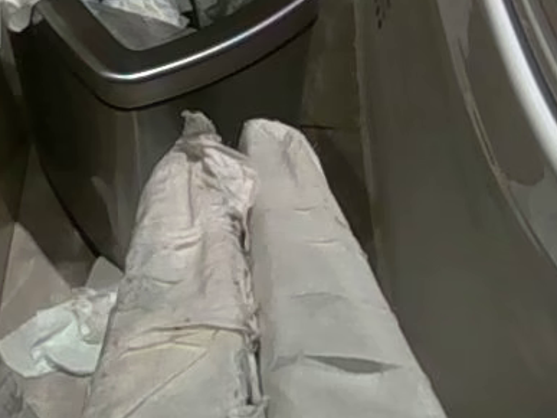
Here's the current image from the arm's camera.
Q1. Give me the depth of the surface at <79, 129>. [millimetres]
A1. ~633 mm

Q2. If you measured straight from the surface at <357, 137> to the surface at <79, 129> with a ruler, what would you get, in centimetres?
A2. ~37.4 cm

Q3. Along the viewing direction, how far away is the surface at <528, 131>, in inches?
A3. ~16.7 in

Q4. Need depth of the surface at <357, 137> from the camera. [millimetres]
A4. ~941 mm

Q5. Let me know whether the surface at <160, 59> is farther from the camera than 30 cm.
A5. yes

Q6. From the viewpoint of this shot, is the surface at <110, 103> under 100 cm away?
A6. yes

